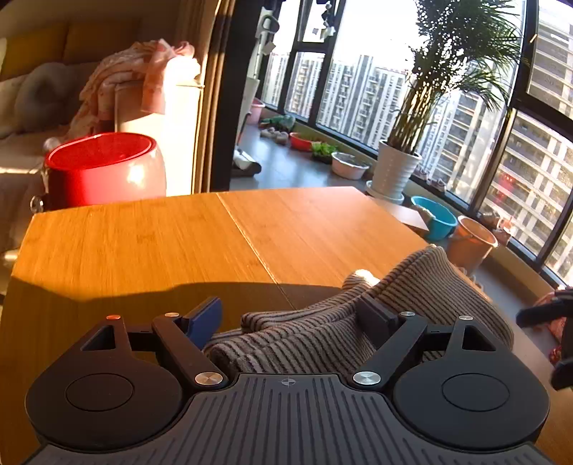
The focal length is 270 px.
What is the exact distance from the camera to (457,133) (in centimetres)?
161.7

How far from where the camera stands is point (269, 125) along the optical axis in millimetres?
3070

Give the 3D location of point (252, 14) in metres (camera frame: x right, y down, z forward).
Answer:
(-0.163, -1.038, 0.926)

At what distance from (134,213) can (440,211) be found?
5.867 feet

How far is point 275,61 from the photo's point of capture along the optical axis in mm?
3166

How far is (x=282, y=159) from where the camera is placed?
2.26m

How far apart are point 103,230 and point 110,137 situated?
1.006ft

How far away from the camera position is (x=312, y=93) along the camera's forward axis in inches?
110.15

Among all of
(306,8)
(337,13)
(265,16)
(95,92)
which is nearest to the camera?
(95,92)

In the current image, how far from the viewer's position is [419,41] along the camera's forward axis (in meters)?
1.46

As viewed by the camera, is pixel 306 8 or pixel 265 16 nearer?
pixel 265 16

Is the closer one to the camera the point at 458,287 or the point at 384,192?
the point at 458,287

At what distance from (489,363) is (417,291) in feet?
0.33

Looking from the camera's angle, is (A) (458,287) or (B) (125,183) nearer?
(A) (458,287)

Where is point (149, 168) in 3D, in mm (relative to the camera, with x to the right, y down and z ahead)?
(-225, -111, 386)

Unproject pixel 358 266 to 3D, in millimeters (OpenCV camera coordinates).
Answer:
(80, 34, 293)

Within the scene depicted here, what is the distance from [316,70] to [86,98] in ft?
9.07

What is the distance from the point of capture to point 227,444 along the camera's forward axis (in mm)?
40

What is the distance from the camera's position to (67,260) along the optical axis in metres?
0.20

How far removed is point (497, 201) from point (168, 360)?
6.985ft

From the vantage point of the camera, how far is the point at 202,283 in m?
0.22

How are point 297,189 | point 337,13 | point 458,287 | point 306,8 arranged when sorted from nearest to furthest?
point 458,287 → point 297,189 → point 337,13 → point 306,8

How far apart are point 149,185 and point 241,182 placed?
1301 mm
